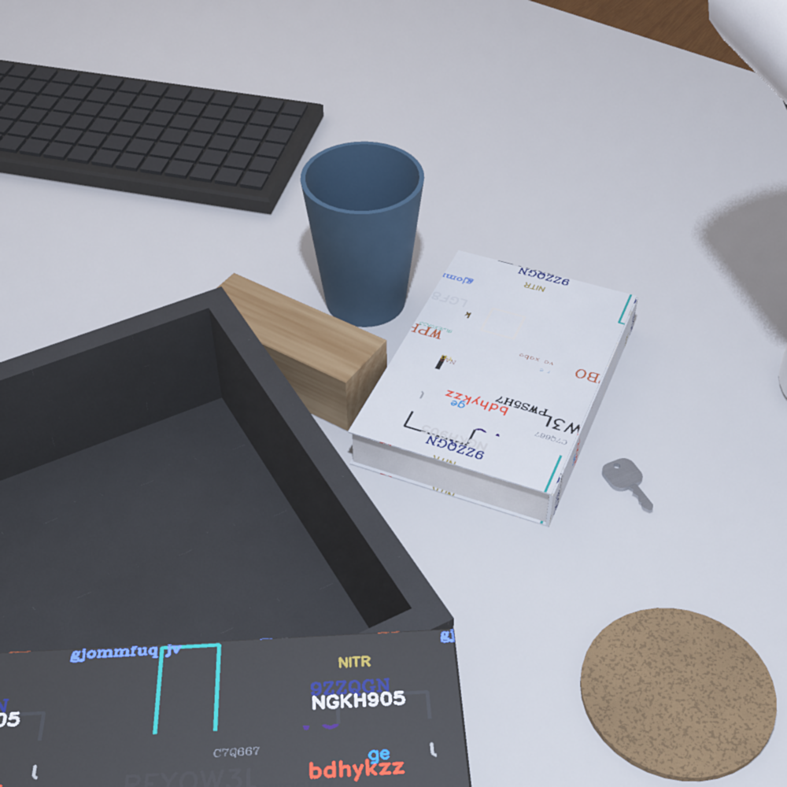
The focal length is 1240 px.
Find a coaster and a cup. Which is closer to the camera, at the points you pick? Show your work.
Coaster: at (678, 694), depth ≈ 60.2 cm
Cup: at (363, 239), depth ≈ 73.4 cm
Comparison: 60.2 < 73.4
Closer: coaster
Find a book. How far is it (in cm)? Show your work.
Pixel: (496, 386)
Edges: (403, 342), (593, 422)
Apparent size = √((593 − 403)² + (422 − 342)²) = 206 px
Actual size ≈ 12.3 cm
Depth = focal length × actual size / apparent size = 1240 × 12.3 / 206 = 74.0 cm
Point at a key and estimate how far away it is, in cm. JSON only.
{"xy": [626, 480], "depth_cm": 69.9}
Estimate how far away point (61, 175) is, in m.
0.902
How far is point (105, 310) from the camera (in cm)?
80.9
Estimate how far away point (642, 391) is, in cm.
75.4
